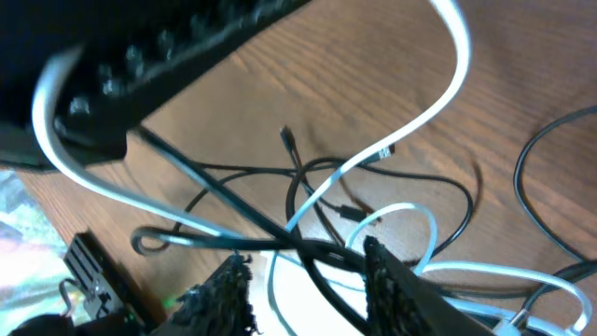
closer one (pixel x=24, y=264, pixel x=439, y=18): pixel x=439, y=18
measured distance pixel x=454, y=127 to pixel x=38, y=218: 105.5 centimeters
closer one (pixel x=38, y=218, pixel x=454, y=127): pixel x=454, y=127
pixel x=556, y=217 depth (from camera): 25.8 centimeters
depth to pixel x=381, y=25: 34.6 centimeters
